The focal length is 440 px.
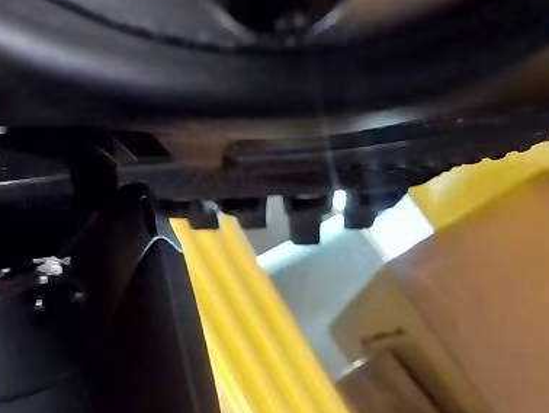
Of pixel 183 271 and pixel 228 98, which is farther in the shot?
pixel 183 271

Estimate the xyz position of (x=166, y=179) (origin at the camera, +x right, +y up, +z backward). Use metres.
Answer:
(-0.020, 0.005, -0.080)

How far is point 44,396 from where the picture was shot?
4.5 cm

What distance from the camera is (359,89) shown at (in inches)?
2.24

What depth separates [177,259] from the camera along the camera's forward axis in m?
0.081

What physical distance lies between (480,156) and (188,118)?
1.84 inches

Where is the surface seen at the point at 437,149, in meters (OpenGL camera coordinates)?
(0.024, 0.008, -0.070)

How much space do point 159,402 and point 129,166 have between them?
0.038 meters

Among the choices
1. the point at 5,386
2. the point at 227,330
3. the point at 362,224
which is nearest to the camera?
the point at 5,386

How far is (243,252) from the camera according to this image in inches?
8.96

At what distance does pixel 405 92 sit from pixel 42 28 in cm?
4.2

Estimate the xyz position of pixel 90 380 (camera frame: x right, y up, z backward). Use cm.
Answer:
(-2.2, -2.1, -4.9)

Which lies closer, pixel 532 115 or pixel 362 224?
pixel 532 115

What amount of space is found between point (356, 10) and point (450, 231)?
0.498 metres

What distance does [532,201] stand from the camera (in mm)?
542

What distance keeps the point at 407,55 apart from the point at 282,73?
0.014 meters

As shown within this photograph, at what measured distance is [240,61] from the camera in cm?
5.4

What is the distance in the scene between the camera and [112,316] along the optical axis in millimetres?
55

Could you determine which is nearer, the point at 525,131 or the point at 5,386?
the point at 5,386

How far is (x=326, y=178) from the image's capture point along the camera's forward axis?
7.8 cm

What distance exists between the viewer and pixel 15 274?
46 millimetres

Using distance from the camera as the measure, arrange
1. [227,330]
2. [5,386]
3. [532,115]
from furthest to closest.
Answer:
[227,330]
[532,115]
[5,386]

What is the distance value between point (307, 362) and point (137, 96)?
0.189 metres
